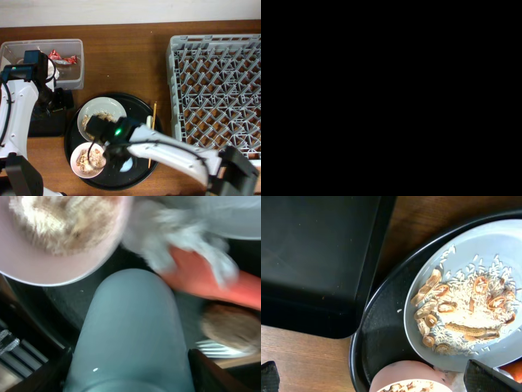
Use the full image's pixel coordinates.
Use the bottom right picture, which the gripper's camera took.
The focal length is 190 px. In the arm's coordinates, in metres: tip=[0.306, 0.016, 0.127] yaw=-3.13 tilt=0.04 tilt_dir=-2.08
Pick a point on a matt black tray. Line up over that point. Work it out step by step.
Matt black tray: at (272, 255)
Going straight down, the gripper lands at: (370, 291)
Offset right in the picture ≈ -0.103 m
Offset up in the picture ≈ 0.032 m
Picture right, in the arm's axes = (cos(yaw), sin(yaw)) = (cos(-3.13), sin(-3.13)) = (-1.000, -0.012)
Picture up, in the arm's axes = (-sin(yaw), cos(yaw)) = (0.012, -1.000)
Move = offset right × picture right + offset up × picture up = -0.103 × (-1.000, -0.012) + 0.032 × (0.012, -1.000) = (0.103, -0.031) m
Target = tip + move = (0.306, 0.016) + (0.103, -0.031) = (0.409, -0.015) m
Length of the move = √(0.103² + (-0.031)²) = 0.108 m
Lined up to begin with (within 0.02 m)? 0.108 ≥ 0.02, so no
